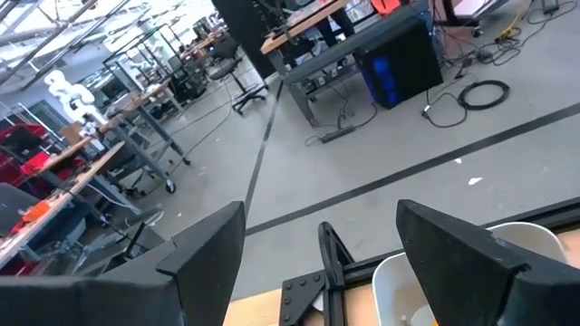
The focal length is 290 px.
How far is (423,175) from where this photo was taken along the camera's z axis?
155.6cm

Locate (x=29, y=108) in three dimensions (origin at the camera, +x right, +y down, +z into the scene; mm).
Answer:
(-3063, -672, 3383)

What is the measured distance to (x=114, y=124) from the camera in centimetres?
300.6

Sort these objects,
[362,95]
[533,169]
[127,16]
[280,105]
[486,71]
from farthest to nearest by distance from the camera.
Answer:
1. [127,16]
2. [280,105]
3. [362,95]
4. [486,71]
5. [533,169]

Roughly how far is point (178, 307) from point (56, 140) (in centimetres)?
398.2

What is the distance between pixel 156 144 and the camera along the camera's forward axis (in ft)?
12.436

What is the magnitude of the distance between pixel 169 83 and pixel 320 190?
377.8cm

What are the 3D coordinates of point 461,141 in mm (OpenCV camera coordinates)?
(921, -132, 1587)

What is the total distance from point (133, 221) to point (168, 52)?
264.7 centimetres

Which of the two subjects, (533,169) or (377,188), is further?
(377,188)

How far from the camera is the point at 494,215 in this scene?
1186mm

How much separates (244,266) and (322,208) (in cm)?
58.7

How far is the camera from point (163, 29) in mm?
4352

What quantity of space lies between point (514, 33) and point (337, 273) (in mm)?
2535

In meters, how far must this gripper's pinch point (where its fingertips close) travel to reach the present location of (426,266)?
0.039

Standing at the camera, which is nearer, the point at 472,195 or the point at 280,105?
the point at 472,195

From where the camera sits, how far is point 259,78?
4382mm

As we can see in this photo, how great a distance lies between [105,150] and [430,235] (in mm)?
3624

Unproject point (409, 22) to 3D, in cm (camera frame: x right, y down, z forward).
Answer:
(77.9, -96.0, 194.5)

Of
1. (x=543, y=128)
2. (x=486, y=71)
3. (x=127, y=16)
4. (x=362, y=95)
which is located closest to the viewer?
(x=543, y=128)

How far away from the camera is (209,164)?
3356mm

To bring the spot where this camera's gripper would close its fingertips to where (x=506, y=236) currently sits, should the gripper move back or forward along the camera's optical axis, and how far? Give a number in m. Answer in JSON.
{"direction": "forward", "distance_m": 0.119}

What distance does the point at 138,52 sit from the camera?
4.155 m

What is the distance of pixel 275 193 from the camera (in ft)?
7.200

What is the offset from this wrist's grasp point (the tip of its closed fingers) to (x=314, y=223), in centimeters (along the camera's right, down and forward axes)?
(11.7, 31.8, 161.9)

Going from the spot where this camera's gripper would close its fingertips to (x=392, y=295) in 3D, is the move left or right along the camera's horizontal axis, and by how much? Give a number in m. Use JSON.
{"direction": "right", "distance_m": 0.079}

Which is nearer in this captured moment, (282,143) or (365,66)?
(365,66)
